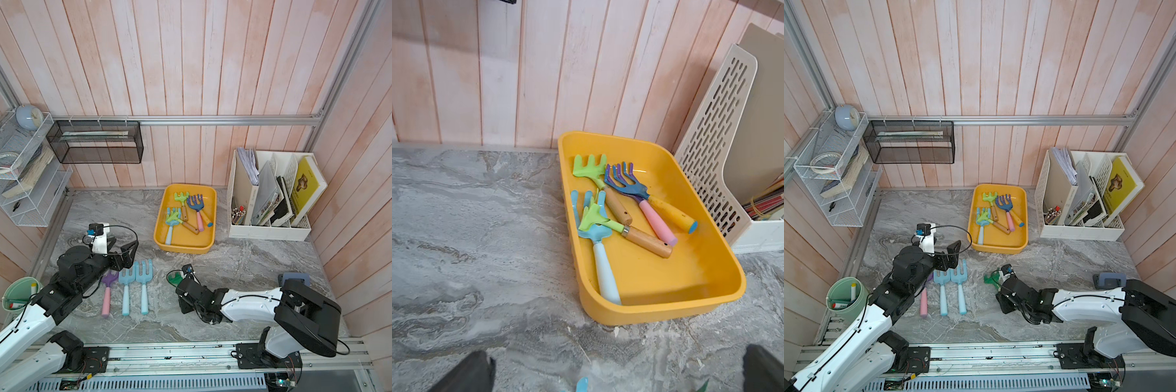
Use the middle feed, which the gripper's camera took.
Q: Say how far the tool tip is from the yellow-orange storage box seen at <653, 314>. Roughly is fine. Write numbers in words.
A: twenty-three centimetres
